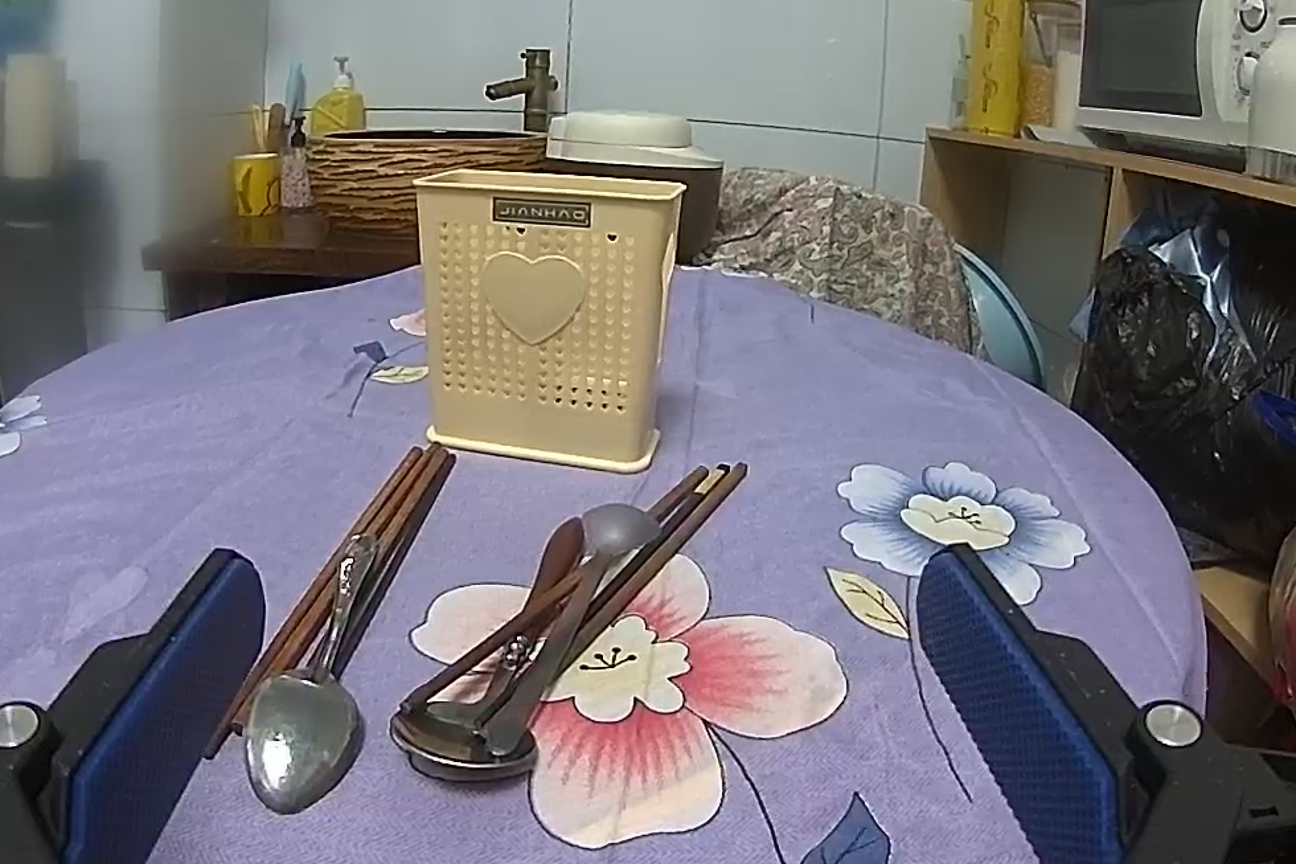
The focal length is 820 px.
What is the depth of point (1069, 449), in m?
0.473
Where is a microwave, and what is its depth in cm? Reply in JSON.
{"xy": [1182, 64], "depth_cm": 78.0}
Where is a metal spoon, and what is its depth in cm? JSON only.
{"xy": [306, 732], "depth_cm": 23.0}
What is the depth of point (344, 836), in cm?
19.9
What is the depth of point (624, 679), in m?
0.281
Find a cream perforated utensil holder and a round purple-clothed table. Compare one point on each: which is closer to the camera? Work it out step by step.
Cream perforated utensil holder: pixel (544, 328), depth ≈ 43.6 cm
Round purple-clothed table: pixel (918, 858), depth ≈ 19.1 cm
Compare the depths: 19.1 < 43.6
Answer: round purple-clothed table
